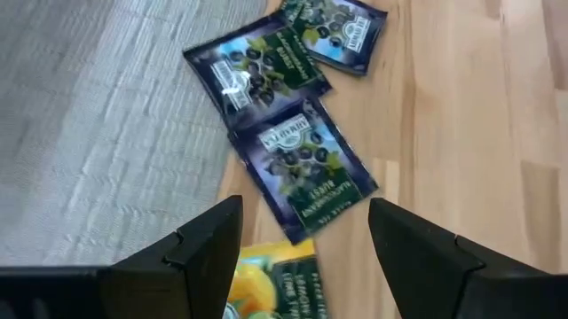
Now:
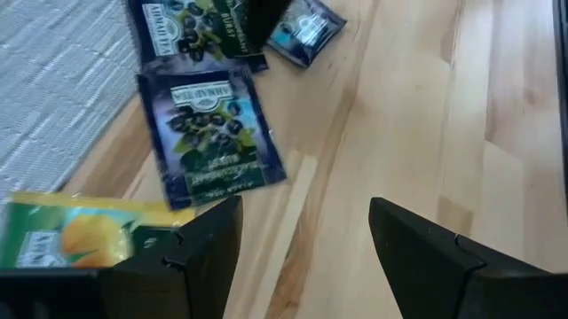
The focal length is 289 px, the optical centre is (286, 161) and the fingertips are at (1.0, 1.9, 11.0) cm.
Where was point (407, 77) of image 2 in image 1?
[459, 48]
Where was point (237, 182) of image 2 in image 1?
[338, 204]
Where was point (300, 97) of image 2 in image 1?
[367, 106]
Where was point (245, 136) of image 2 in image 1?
[332, 160]
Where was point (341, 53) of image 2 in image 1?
[391, 47]
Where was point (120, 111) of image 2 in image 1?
[223, 170]
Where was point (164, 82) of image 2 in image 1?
[251, 133]
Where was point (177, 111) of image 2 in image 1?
[270, 155]
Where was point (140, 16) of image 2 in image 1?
[212, 76]
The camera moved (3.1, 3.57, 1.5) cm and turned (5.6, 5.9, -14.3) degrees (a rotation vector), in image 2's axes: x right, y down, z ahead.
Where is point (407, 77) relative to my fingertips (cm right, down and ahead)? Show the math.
Same point in image 1: (459, 48)
Lens distortion: small
Without the rotation = (459, 48) rotated by (-5.6, -5.9, 14.3) degrees = (434, 123)
Shift in y = 123 - 77 = 46 px
Pixels from centre = 123 - 161 = -38 px
Depth = (focal length · move down - pixels from centre · move ahead) / shift = (289 · 3.57 - (-38) · 1.5) / 46 = (1031.73 - (-57)) / 46 = 1088.73 / 46 = 23.7 cm
Right of the camera ≈ 10.1 cm
Down from the camera ≈ -7.0 cm
Offset = (right, down, depth) - fingertips = (10.1, -7.0, 23.7) - (1.0, 1.9, 11.0) = (9.1, -8.9, 12.7) cm
Between the fingers? no
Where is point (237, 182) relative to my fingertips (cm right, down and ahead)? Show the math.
Same point in image 1: (338, 204)
Lens distortion: small
Without the rotation = (338, 204) rotated by (-5.6, -5.9, 14.3) degrees = (293, 241)
Shift in y = 241 - 182 = 59 px
Pixels from centre = 241 - 161 = 80 px
Depth = (focal length · move down - pixels from centre · move ahead) / shift = (289 · 3.57 - 80 · 1.5) / 59 = (1031.73 - 120) / 59 = 911.73 / 59 = 15.5 cm
Right of the camera = (x - centre x) · depth / focal length = (237 - 286) · 15.5 / 289 = -2.6 cm
Down from the camera = (y - centre y) · depth / focal length = (182 - 161) · 15.5 / 289 = 1.1 cm
Offset = (right, down, depth) - fingertips = (-2.6, 1.1, 15.5) - (1.0, 1.9, 11.0) = (-3.6, -0.8, 4.5) cm
Between the fingers? no
